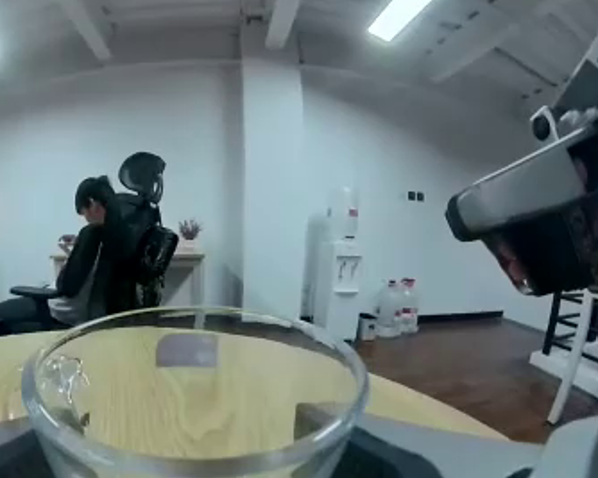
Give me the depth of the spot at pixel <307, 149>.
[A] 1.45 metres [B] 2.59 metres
B
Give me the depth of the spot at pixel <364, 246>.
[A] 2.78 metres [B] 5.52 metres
A
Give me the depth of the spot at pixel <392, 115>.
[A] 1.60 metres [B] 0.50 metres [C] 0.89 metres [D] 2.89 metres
D
